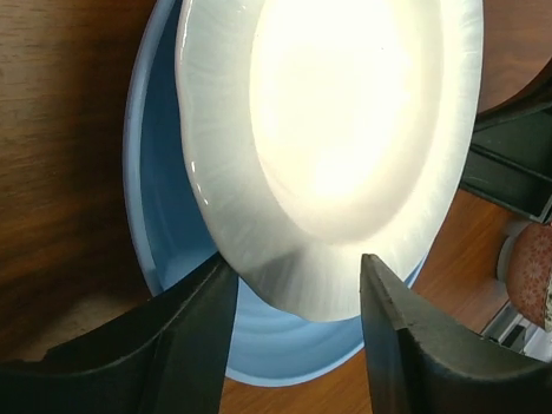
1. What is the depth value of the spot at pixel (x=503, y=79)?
About 0.361m.
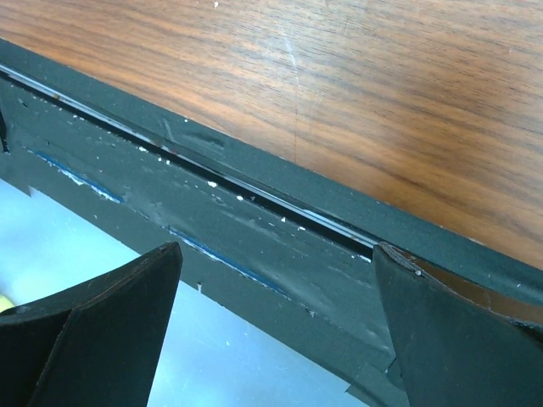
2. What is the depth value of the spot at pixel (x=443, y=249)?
About 0.179m.
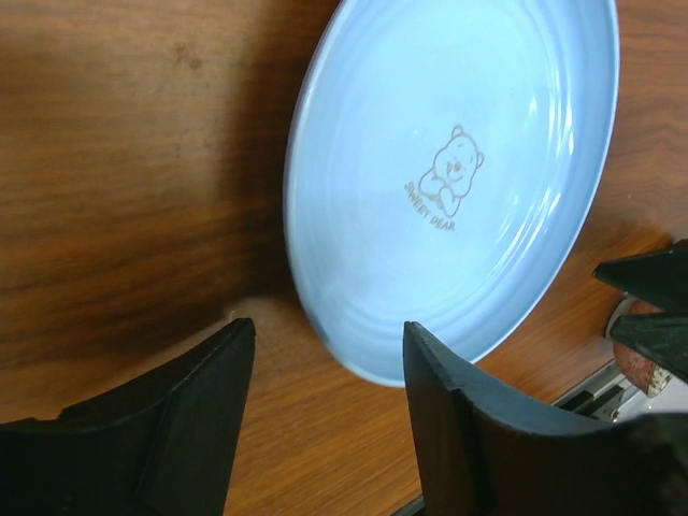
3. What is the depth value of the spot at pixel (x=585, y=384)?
About 0.454m.
